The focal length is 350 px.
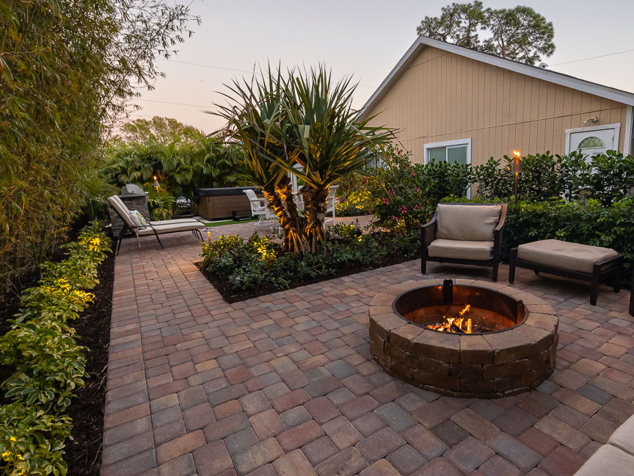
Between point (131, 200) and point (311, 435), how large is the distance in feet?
24.9

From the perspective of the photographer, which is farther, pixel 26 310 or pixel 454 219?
pixel 454 219

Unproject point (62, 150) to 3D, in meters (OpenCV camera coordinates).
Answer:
(-1.96, -0.68, 3.00)

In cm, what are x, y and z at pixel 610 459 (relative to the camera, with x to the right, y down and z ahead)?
(84, 64, 91)

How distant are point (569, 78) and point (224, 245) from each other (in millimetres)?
6484

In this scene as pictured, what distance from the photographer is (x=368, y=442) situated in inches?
60.7

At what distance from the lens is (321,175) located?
393 cm

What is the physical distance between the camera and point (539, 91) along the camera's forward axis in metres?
6.29

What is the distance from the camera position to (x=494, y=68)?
23.1 ft

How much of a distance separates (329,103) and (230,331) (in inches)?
100

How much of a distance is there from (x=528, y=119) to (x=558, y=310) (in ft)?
17.2

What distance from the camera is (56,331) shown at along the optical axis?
93.4 inches

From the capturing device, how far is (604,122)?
542 centimetres

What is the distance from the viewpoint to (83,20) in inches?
108

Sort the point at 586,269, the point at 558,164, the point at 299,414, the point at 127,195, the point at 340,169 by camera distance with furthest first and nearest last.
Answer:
1. the point at 127,195
2. the point at 558,164
3. the point at 340,169
4. the point at 586,269
5. the point at 299,414

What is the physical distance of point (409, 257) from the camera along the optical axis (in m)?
4.76

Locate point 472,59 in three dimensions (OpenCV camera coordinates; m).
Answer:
(3.47, -3.95, 7.36)

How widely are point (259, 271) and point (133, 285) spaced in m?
1.51

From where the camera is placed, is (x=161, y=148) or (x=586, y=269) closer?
(x=586, y=269)

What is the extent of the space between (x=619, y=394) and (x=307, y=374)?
1712mm

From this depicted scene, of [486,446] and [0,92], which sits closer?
[486,446]

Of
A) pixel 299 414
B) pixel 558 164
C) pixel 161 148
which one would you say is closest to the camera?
pixel 299 414

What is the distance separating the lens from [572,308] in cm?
280
